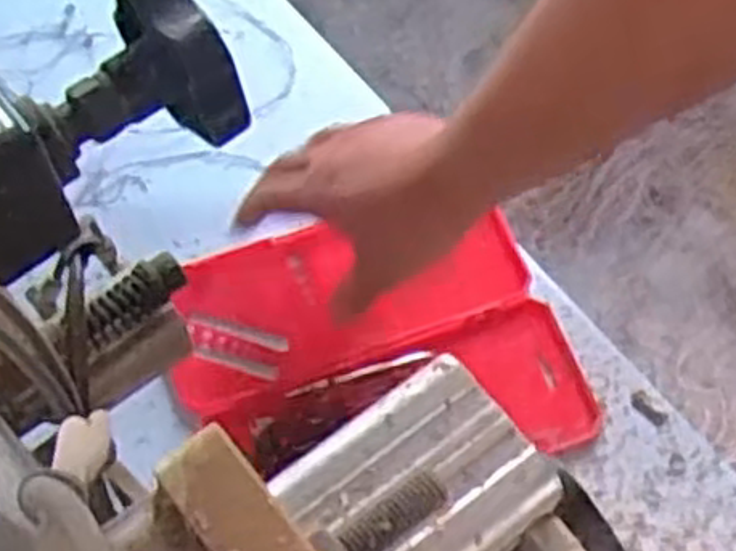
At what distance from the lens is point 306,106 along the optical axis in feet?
2.545

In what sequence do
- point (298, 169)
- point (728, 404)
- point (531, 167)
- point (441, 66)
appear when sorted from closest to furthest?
1. point (531, 167)
2. point (298, 169)
3. point (728, 404)
4. point (441, 66)

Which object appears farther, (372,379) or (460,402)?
(372,379)

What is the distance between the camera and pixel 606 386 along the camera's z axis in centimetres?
69.7

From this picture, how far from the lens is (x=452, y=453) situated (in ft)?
0.697

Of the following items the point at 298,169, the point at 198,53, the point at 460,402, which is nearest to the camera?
the point at 460,402

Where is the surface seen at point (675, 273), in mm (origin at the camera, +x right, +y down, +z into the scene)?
(363, -1, 1333)

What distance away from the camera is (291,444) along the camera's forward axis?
0.662m

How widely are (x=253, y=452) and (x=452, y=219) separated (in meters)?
0.198

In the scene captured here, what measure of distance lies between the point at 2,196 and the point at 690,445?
49.8 centimetres

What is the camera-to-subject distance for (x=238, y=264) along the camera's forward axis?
2.335ft

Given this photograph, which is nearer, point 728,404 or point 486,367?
point 486,367

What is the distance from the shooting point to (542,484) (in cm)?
21.2

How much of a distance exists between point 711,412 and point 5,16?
87.2 centimetres

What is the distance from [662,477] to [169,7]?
0.461 meters

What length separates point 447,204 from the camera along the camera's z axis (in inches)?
21.97

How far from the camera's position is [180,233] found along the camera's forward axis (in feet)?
2.367

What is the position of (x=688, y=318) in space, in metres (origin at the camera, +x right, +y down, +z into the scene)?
(0.371, 0.051, 1.307)

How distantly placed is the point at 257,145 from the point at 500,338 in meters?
0.209

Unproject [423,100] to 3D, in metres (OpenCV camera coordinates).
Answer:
(0.070, -0.223, 1.435)

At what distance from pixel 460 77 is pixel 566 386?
82.3cm

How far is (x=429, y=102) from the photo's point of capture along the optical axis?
4.712 feet
